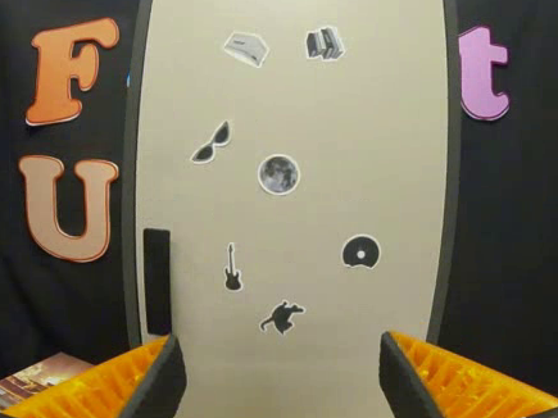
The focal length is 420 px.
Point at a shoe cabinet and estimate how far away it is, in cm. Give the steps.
Position in the image: (295, 110)
Edges: (132, 209), (454, 226)
Apparent size = √((454 − 132)² + (226 − 209)²) = 322 px
True size ≈ 35.7 cm
Distance = focal length × true size / apparent size = 420 × 35.7 / 322 = 46.6 cm
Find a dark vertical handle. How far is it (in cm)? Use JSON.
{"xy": [158, 280], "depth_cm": 42.3}
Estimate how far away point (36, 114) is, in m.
0.950
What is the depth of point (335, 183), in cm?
44.0
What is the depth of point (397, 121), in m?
0.442
